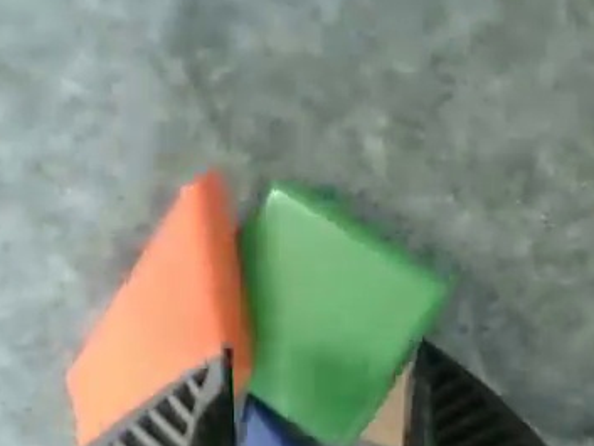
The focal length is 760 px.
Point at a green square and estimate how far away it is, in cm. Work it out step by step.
Location: (342, 305)
Edge pixels: (258, 398), (368, 230)
Apparent span = √((368 - 258)² + (398 - 230)²) = 201 px
True span ≈ 3.6 cm
Distance from the camera = focal length · true span / apparent span = 760 · 3.6 / 201 = 13.6 cm
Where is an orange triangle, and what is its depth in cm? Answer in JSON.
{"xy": [177, 312], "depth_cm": 12.6}
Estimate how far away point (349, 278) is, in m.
0.123
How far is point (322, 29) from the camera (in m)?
0.129
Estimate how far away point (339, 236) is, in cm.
12.2
